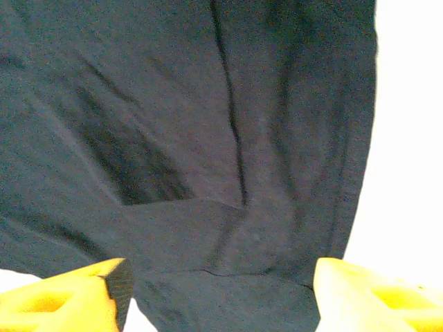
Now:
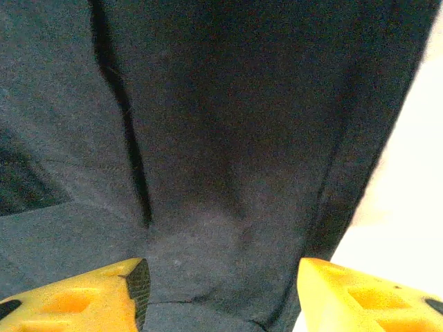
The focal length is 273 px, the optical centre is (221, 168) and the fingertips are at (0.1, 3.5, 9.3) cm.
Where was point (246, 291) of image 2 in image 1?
[300, 261]
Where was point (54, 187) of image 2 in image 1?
[188, 190]
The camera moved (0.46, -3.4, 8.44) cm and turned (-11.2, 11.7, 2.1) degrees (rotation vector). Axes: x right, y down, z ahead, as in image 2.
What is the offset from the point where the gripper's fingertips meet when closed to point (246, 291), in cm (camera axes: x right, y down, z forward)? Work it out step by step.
Same point in image 1: (300, 261)
Lens distortion: small
Without the rotation = (300, 261) rotated by (11.2, -11.7, -2.1) degrees = (242, 200)
Shift in y = 200 - 291 = -91 px
Pixels from centre = 200 - 168 = 32 px
Depth = (focal length * move down - pixels from centre * move ahead) / shift = (273 * (-3.4) - 32 * 8.44) / (-91) = (-928.2 - 270.08) / (-91) = -1198.28 / (-91) = 13.2 cm
Right of the camera = (x - centre x) * depth / focal length = (246 - 221) * 13.2 / 273 = 1.2 cm
Down from the camera = (y - centre y) * depth / focal length = (291 - 168) * 13.2 / 273 = 5.9 cm
From the fingertips = (right, down, depth) - fingertips = (1.2, 5.9, 13.2) - (0.1, 3.5, 9.3) = (1.1, 2.4, 3.9) cm
Would closing now pinch that exact spot? no
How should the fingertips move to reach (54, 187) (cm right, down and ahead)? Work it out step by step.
Same point in image 1: (188, 190)
Lens distortion: small
Without the rotation = (188, 190) rotated by (11.2, -11.7, -2.1) degrees = (129, 138)
Shift in x = 129 - 54 = 75 px
Pixels from centre = 129 - 221 = -92 px
Depth = (focal length * move right - pixels from centre * move ahead) / shift = (273 * 0.46 - (-92) * 8.44) / 75 = (125.58 - (-776.48)) / 75 = 902.06 / 75 = 12.0 cm
Right of the camera = (x - centre x) * depth / focal length = (54 - 221) * 12.0 / 273 = -7.3 cm
Down from the camera = (y - centre y) * depth / focal length = (187 - 168) * 12.0 / 273 = 0.8 cm
From the fingertips = (right, down, depth) - fingertips = (-7.3, 0.8, 12.0) - (0.1, 3.5, 9.3) = (-7.4, -2.7, 2.7) cm
Would closing now pinch that exact spot? no
